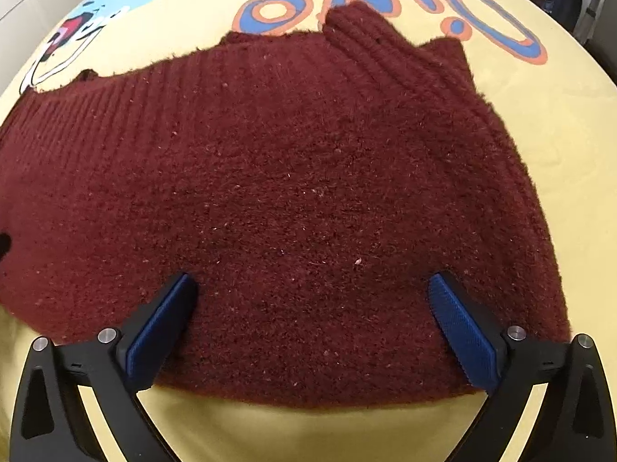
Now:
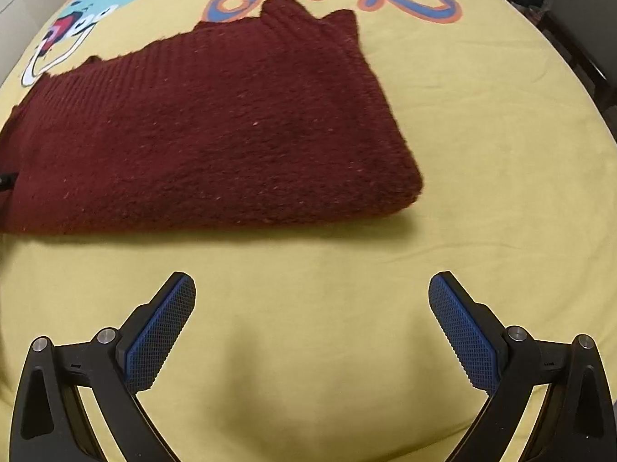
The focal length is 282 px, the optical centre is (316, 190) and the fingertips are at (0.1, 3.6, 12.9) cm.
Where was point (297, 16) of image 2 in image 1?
[388, 41]
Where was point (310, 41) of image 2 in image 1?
[421, 88]
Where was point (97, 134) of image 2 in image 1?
[74, 204]
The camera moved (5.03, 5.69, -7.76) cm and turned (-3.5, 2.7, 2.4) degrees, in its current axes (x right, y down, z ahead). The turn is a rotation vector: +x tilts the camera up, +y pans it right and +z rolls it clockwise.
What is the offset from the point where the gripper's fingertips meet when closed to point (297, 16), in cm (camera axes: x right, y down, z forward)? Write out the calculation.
In image 1: (388, 41)
Lens distortion: too large to triangulate
Estimated depth ~ 23.3 cm
Right of the camera ~ -1.8 cm
Down from the camera ~ -16.7 cm
Offset = (right, down, depth) - fingertips = (-1.8, -16.7, 23.3) - (0.1, 3.6, 12.9) = (-1.9, -20.3, 10.4) cm
Is that point where the fingertips would close? no
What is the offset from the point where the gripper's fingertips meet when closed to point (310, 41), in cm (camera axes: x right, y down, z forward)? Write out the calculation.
In image 1: (421, 88)
Lens distortion: too large to triangulate
Estimated depth ~ 22.1 cm
Right of the camera ~ -0.5 cm
Down from the camera ~ -13.0 cm
Offset = (right, down, depth) - fingertips = (-0.5, -13.0, 22.1) - (0.1, 3.6, 12.9) = (-0.6, -16.6, 9.2) cm
Is that point where the fingertips would close? no
